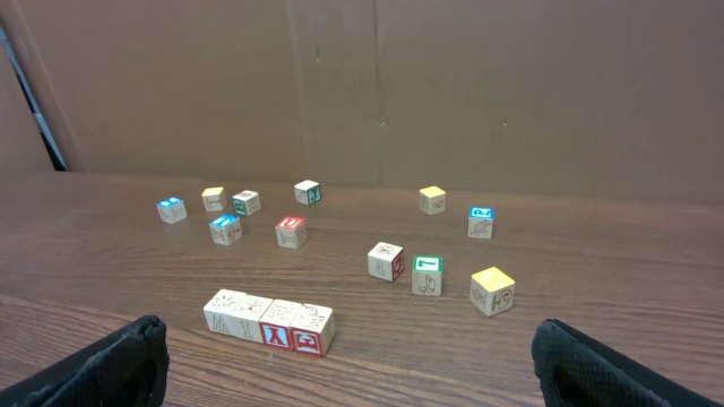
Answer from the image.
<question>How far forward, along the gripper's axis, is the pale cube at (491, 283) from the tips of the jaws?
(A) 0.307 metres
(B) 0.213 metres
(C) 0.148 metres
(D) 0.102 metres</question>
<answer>(B)</answer>
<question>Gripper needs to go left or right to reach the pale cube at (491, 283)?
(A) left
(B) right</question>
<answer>(B)</answer>
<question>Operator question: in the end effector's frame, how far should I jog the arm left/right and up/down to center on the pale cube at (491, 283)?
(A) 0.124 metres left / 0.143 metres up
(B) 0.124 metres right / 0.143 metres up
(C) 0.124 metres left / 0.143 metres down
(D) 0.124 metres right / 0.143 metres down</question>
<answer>(D)</answer>
